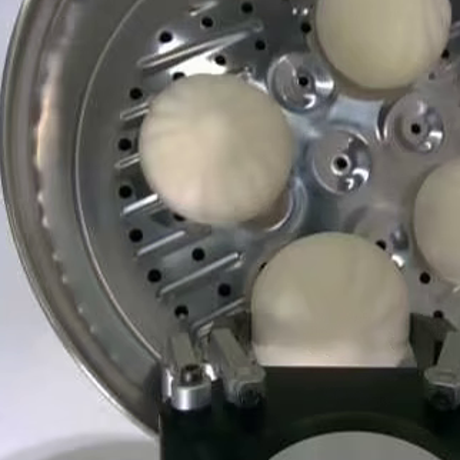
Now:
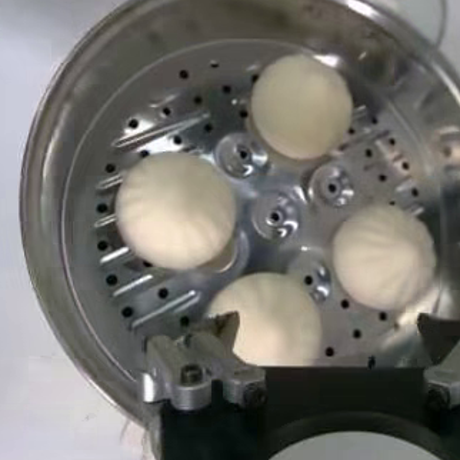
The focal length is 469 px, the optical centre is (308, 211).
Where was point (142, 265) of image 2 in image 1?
[172, 218]
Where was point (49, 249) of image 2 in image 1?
[48, 196]
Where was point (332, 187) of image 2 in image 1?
[416, 128]
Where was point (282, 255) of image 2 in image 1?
[348, 212]
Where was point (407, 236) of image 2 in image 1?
out of view
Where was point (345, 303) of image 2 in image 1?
[424, 277]
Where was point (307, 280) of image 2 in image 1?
[380, 246]
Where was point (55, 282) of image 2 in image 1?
[53, 240]
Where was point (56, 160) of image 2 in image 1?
[64, 81]
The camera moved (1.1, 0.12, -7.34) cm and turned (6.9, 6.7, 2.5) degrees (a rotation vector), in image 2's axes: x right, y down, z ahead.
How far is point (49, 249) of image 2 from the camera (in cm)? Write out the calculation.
Match in image 1: (48, 196)
Lens distortion: small
With the camera's turn undone = (48, 196) rotated by (-6.9, -6.7, -2.5) degrees = (-30, 267)
Parallax in x = -30 - 49 = -79 px
Pixels from centre = -30 - 308 = -338 px
Depth = (focal length * move right - pixels from centre * move ahead) / parallax = (469 * 1.1 - (-338) * (-7.34)) / (-79) = (515.9 - 2480.92) / (-79) = -1965.02 / (-79) = 24.9 cm
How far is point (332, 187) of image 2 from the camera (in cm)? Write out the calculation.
Match in image 1: (416, 128)
Lens distortion: small
With the camera's turn undone = (416, 128) rotated by (-6.9, -6.7, -2.5) degrees = (356, 183)
Parallax in x = 356 - 332 = 24 px
Pixels from centre = 356 - 308 = 48 px
Depth = (focal length * move right - pixels from centre * move ahead) / parallax = (469 * 1.1 - 48 * (-7.34)) / 24 = (515.9 - (-352.32)) / 24 = 868.22 / 24 = 36.2 cm
